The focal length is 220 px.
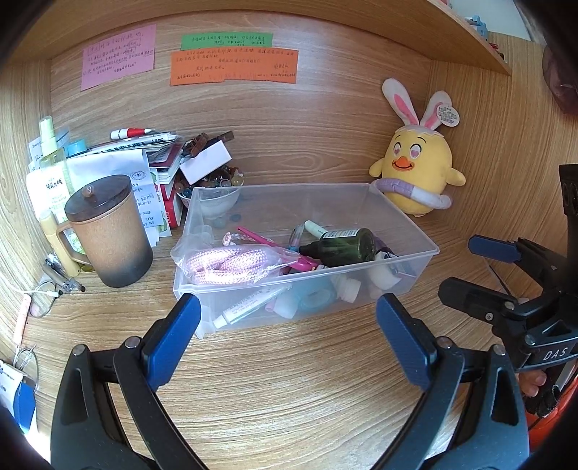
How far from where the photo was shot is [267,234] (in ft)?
1.037

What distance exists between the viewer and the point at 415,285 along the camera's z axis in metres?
0.258

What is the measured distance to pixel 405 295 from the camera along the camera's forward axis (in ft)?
0.802

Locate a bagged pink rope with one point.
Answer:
(228, 266)

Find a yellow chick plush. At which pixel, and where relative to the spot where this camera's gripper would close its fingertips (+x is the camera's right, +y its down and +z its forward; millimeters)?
(419, 170), offset (229, -146, 199)

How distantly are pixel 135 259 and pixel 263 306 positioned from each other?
162 mm

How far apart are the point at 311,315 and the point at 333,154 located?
0.326m

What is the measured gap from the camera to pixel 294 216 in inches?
12.95

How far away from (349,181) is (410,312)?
0.324 meters

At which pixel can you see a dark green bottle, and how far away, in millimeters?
(343, 246), 219 millimeters

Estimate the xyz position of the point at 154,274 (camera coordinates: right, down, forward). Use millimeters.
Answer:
(-169, 51, 238)

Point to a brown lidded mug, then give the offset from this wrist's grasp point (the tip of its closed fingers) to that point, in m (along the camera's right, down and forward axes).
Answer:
[108, 231], offset (-0.182, -0.037, 0.040)

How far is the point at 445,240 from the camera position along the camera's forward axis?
345 mm

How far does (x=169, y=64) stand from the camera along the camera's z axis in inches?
9.21

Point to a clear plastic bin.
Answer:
[426, 250]

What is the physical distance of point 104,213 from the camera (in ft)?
0.521

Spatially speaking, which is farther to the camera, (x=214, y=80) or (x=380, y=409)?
(x=214, y=80)

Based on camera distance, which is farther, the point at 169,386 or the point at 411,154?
the point at 411,154

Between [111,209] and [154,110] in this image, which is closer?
[111,209]

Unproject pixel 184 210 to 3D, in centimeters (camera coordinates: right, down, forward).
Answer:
(-17.4, -3.8, 34.2)

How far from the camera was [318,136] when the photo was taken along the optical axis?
390mm

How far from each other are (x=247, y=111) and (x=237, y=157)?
8.5 centimetres
